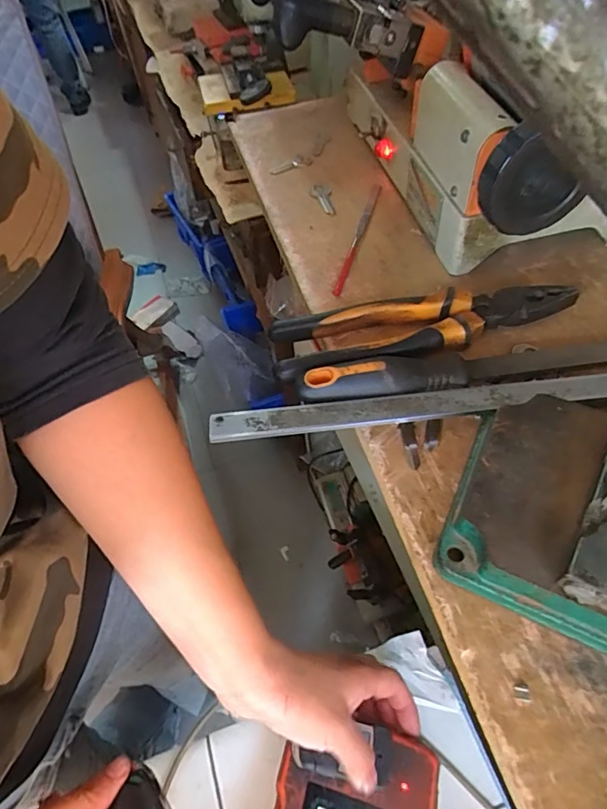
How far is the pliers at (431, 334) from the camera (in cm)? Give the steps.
Edges: (285, 360), (576, 301)
Real size parallel to the image plane ≈ 20.8 cm
Apparent size = sqrt((576 - 285)^2 + (360 - 301)^2) = 297 px
Focal length ≈ 480 px
Distance from the camera = focal length * real size / apparent size = 480 * 20.8 / 297 = 33.6 cm
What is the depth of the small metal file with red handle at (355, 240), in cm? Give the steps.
Edges: (378, 185), (334, 296)
Real size parallel to the image plane ≈ 10.5 cm
Apparent size = sqrt((378 - 334)^2 + (296 - 185)^2) = 119 px
Distance from the camera = focal length * real size / apparent size = 480 * 10.5 / 119 = 42.4 cm
